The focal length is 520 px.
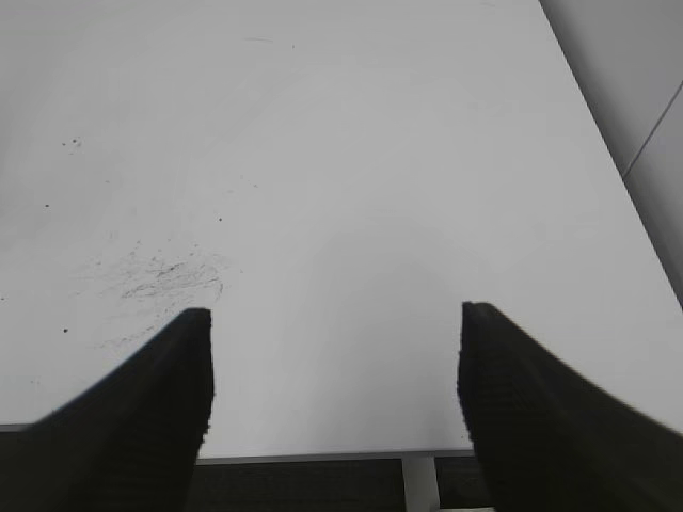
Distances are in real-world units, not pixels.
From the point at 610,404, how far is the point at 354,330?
0.306 metres

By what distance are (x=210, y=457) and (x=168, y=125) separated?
0.312 m

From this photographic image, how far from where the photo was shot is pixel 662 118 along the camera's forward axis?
0.463 m

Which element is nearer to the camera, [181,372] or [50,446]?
[50,446]

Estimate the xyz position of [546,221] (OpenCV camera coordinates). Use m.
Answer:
(0.170, -0.013, 0.442)

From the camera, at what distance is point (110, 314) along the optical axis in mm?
386

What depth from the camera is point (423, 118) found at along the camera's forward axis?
1.687 feet

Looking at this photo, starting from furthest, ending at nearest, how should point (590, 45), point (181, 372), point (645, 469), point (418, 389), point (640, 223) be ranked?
point (590, 45) → point (640, 223) → point (418, 389) → point (181, 372) → point (645, 469)

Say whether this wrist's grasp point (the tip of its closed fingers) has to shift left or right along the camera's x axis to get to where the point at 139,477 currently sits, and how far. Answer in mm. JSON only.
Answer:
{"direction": "left", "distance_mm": 29}

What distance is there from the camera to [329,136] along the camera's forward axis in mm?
499

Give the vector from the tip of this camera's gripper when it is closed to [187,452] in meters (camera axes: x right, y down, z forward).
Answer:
(-0.029, 0.016, -0.020)

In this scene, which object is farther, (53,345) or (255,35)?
(255,35)

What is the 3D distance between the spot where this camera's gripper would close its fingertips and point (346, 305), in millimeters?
273

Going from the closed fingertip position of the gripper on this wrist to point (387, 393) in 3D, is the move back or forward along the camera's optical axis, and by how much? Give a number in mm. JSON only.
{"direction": "forward", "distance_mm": 234}

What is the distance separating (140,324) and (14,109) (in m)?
0.287

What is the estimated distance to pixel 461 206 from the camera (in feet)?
1.476

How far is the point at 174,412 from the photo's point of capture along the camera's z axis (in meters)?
0.094

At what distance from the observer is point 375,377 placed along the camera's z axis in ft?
1.185

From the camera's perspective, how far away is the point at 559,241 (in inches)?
16.92

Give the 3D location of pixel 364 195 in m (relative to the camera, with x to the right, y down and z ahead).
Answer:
(0.018, -0.036, 0.456)

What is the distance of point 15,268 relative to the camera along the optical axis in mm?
408

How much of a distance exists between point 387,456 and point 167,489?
27.3 centimetres

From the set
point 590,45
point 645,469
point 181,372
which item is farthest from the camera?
point 590,45

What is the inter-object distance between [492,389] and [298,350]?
0.931 feet

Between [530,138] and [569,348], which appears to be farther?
[530,138]

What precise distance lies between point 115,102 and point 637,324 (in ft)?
1.645

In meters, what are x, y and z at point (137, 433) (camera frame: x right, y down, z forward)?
(-0.031, 0.029, 0.078)
